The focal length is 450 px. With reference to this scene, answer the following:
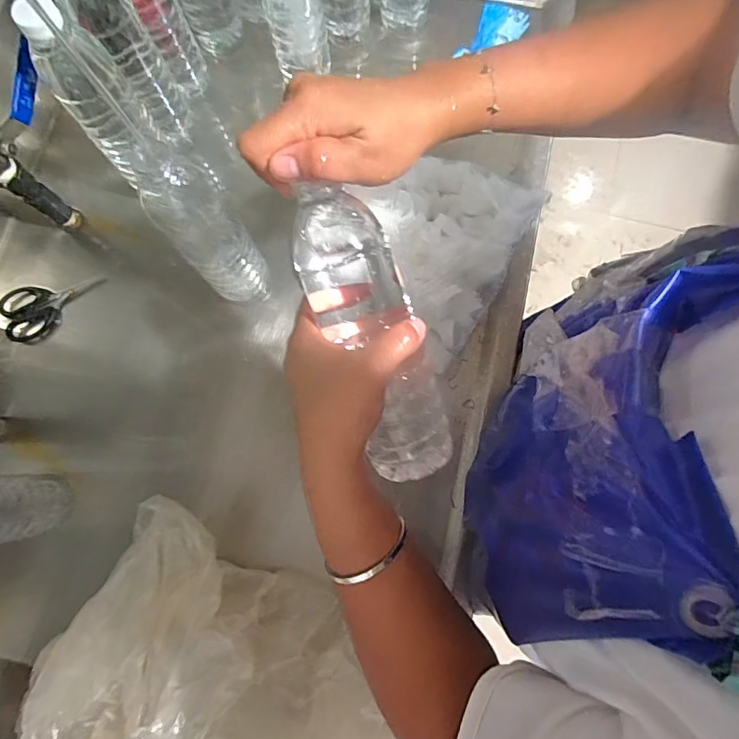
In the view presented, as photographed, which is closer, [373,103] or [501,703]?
[501,703]

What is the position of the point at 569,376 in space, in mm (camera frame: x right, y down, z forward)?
(104, 4, 231)

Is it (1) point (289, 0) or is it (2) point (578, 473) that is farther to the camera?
(1) point (289, 0)

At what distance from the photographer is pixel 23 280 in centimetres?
53.0

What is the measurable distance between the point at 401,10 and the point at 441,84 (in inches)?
15.18

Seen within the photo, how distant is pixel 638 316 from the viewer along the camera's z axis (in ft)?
0.638

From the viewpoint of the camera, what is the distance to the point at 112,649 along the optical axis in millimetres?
375

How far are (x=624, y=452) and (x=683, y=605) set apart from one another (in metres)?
0.058

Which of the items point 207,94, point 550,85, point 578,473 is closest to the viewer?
point 578,473

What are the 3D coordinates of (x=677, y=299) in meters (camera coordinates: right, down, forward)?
(0.146, -0.033, 0.209)

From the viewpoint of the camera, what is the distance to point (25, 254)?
0.539 meters

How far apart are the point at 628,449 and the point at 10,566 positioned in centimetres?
61.9

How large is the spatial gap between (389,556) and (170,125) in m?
0.527

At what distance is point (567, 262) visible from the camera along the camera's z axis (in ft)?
4.990

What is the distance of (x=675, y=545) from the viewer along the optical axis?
161 mm

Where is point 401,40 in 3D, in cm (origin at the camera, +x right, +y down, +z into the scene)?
(4.2, -41.8, 57.9)

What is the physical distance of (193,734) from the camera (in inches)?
14.40

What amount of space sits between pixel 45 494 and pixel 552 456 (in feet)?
1.593

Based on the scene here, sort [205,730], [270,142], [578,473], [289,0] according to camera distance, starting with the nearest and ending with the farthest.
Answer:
[578,473], [270,142], [205,730], [289,0]

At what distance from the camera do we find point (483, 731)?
227 millimetres

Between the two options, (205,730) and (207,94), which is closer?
(205,730)

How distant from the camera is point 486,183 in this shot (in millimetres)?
476

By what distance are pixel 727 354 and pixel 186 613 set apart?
0.412m
